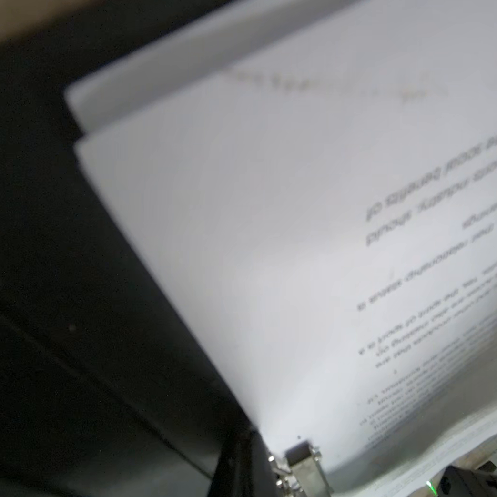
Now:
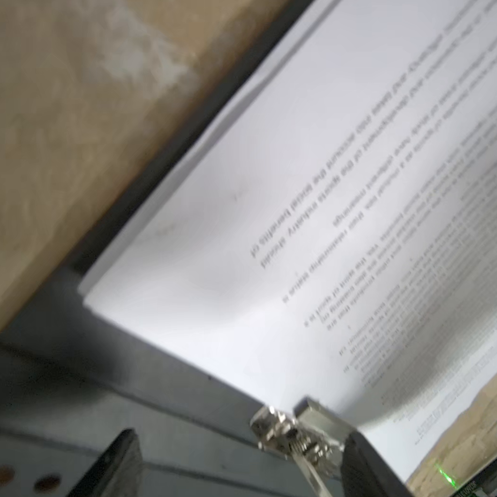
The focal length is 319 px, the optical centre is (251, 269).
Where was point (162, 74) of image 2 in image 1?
out of view
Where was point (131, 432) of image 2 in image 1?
moved
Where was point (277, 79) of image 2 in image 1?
out of view
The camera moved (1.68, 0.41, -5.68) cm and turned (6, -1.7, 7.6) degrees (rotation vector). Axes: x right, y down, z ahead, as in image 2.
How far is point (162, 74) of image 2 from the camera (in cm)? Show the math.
Match in image 1: out of view, so can't triangulate
Depth ≈ 8.1 cm
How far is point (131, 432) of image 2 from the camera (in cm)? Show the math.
Match in image 1: it moved, so can't triangulate
Depth ≈ 8.8 cm
